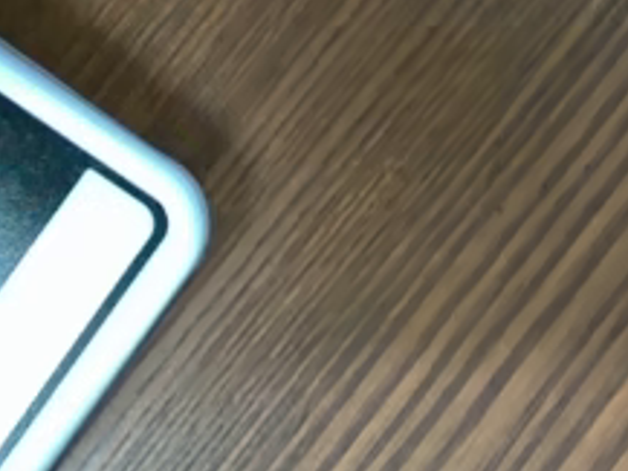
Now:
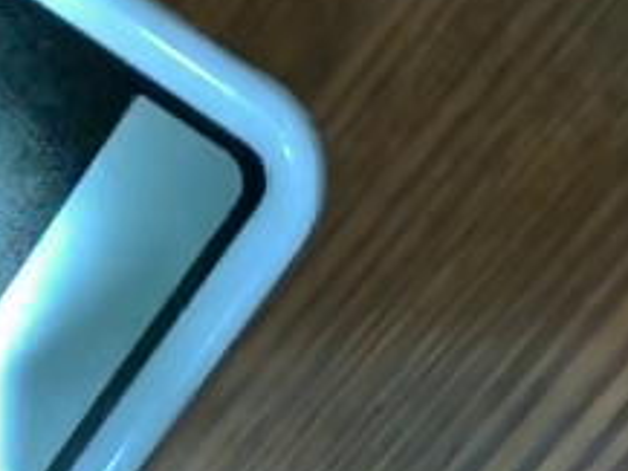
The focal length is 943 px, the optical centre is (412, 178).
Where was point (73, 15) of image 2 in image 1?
[49, 120]
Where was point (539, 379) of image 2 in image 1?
[361, 368]
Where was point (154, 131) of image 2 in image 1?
[98, 192]
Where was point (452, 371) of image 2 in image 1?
[301, 362]
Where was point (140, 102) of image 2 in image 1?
[89, 173]
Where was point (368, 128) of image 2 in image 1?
[242, 195]
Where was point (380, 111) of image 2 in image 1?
[250, 183]
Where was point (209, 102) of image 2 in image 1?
[133, 173]
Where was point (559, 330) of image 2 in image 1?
[373, 332]
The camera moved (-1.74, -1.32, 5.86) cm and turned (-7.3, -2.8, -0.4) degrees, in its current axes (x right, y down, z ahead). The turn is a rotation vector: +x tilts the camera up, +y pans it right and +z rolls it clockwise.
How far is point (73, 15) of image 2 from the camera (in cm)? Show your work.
In image 1: (49, 120)
Lens distortion: small
With the camera's turn undone = (49, 120) rotated by (7.3, 2.8, 0.4) degrees = (96, -3)
Shift in x = 96 − 73 = 23 px
Pixels from centre = 96 − 412 = -316 px
Depth = (focal length × move right − pixels from centre × move ahead) ÷ shift = (943 × (-1.74) − (-316) × 5.86) ÷ 23 = (-1640.82 − (-1851.76)) ÷ 23 = 210.94 ÷ 23 = 9.2 cm
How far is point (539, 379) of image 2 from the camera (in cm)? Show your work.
In image 1: (361, 368)
Lens distortion: small
With the camera's turn undone = (361, 368) rotated by (7.3, 2.8, 0.4) degrees = (407, 245)
Shift in y = 245 − 379 = -134 px
Pixels from centre = 245 − 178 = 67 px
Depth = (focal length × move down − pixels from centre × move ahead) ÷ shift = (943 × (-1.32) − 67 × 5.86) ÷ (-134) = (-1244.76 − 392.62) ÷ (-134) = -1637.38 ÷ (-134) = 12.2 cm
